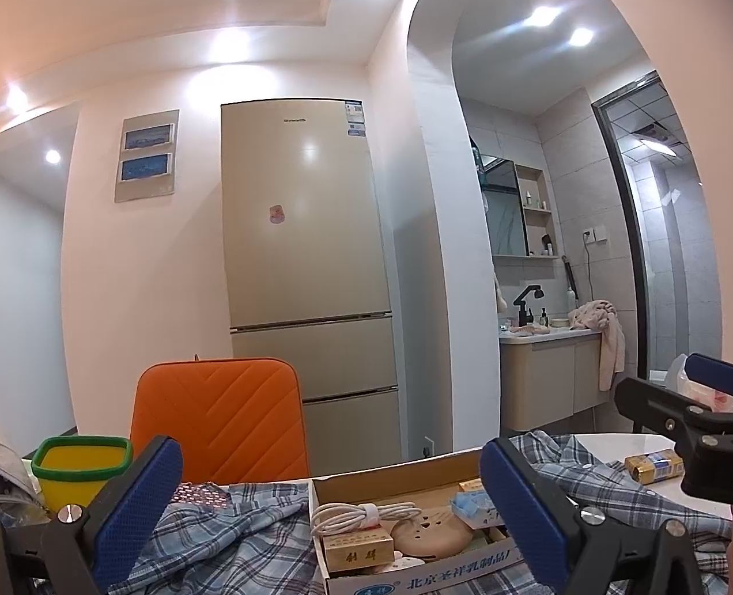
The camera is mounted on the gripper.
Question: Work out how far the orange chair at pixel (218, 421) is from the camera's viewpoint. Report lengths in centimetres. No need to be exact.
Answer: Approximately 55 centimetres.

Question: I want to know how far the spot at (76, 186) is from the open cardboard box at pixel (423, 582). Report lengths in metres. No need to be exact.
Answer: Approximately 2.05 metres.

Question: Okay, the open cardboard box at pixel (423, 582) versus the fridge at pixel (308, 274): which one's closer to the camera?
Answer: The open cardboard box.

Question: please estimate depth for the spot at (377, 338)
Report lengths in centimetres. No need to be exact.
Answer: Approximately 115 centimetres.

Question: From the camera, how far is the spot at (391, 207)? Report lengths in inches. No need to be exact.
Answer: Approximately 69 inches.

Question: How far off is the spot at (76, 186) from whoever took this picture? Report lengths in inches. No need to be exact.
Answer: Approximately 52 inches.

